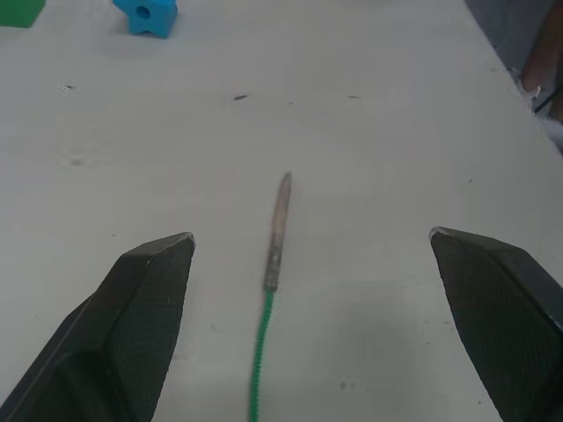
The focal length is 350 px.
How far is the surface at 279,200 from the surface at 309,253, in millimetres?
27 mm.
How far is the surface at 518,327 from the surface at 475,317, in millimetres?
14 mm.
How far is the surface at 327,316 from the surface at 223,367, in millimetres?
38 mm.
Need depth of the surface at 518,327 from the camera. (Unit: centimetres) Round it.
7 cm.
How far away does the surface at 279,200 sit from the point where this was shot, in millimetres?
144 mm.
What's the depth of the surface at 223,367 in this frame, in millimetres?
108 mm.
